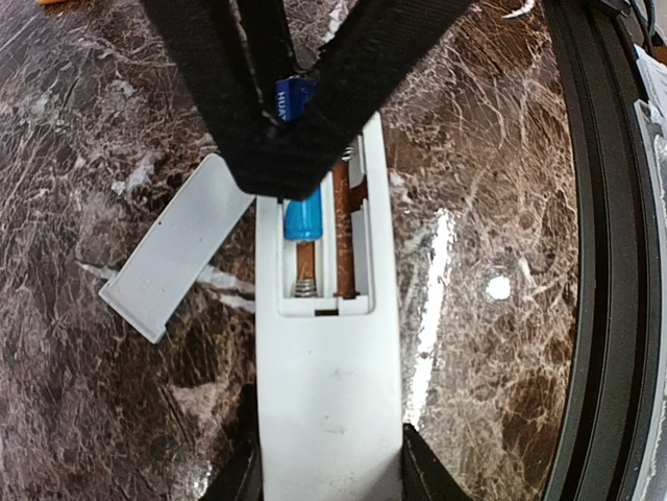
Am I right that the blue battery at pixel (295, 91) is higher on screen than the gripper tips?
Yes
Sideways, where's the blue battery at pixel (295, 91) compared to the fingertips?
Left by 0.8 centimetres
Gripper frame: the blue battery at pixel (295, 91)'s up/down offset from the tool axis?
Up by 8.9 centimetres
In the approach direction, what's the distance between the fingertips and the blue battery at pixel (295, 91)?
1.1 centimetres
